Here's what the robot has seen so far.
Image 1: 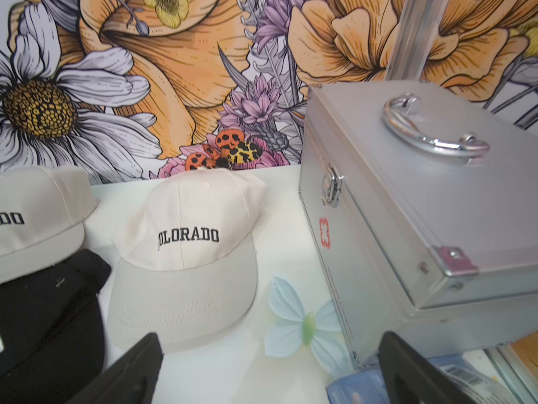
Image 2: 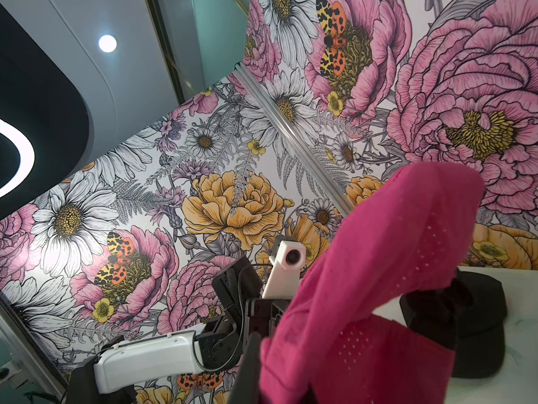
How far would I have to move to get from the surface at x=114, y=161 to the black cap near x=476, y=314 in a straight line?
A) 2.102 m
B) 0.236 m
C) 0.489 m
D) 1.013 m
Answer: D
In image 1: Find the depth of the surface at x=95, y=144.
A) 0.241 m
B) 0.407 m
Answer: B
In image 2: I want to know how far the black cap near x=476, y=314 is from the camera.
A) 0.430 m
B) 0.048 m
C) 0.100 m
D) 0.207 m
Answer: A
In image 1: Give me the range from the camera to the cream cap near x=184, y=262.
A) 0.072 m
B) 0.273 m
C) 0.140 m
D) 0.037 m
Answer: B
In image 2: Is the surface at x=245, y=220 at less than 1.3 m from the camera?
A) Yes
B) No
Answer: A
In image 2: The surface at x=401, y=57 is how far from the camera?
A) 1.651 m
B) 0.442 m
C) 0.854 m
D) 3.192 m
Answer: B
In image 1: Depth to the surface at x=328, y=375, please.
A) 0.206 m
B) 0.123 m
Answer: A
